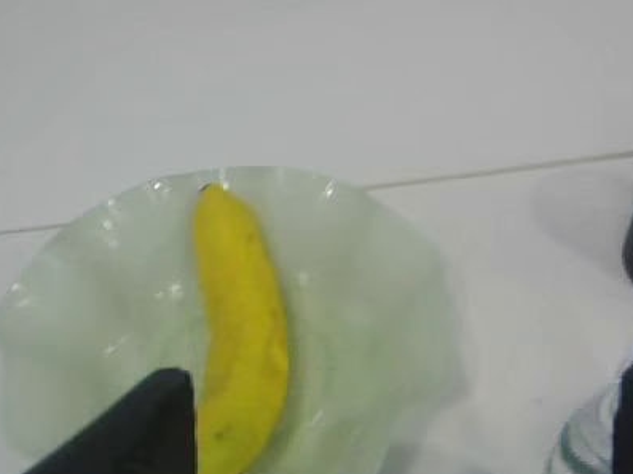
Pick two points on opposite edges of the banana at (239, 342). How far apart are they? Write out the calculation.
Actual size ≈ 3.6 cm
Opposite edges: (210, 343), (285, 342)
Size in pixels = √((285 − 210)² + (343 − 342)²) = 75 px
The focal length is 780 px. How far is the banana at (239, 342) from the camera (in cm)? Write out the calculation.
Depth = focal length × actual size ÷ size in pixels = 780 × 3.6 ÷ 75 = 37.4 cm
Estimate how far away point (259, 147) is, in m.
0.559
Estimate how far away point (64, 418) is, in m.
0.344
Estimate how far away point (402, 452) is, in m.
0.387
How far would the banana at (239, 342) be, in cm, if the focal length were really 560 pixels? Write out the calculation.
Depth = focal length × actual size ÷ size in pixels = 560 × 3.6 ÷ 75 = 26.9 cm
